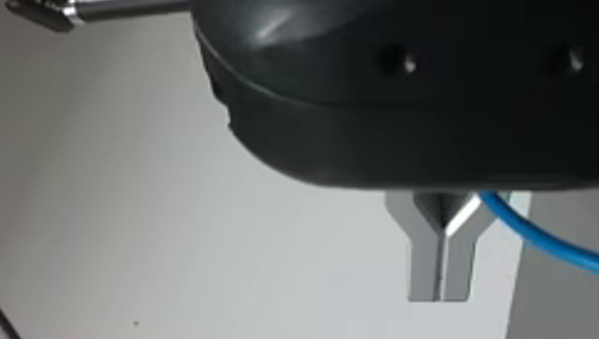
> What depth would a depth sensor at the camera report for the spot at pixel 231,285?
1.44m
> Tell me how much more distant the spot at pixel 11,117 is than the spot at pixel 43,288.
0.47m
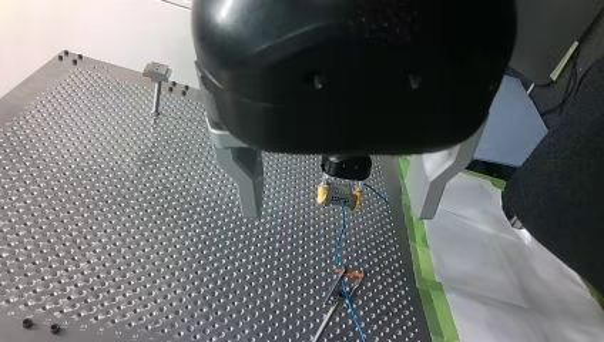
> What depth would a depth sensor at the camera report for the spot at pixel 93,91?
0.90m
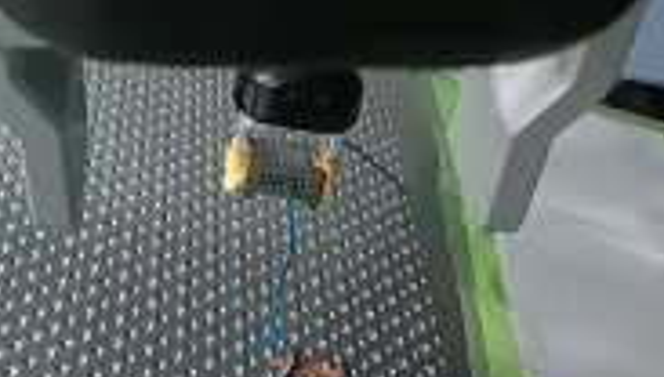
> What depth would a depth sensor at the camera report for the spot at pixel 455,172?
0.98m
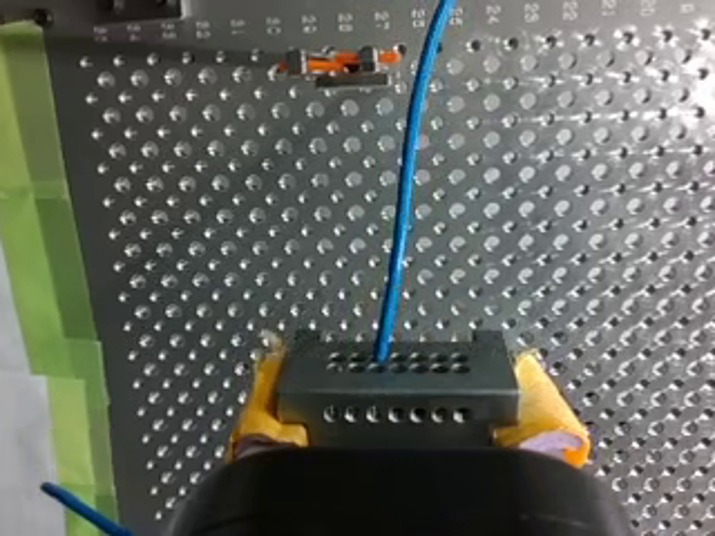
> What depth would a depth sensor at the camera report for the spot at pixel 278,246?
0.41m
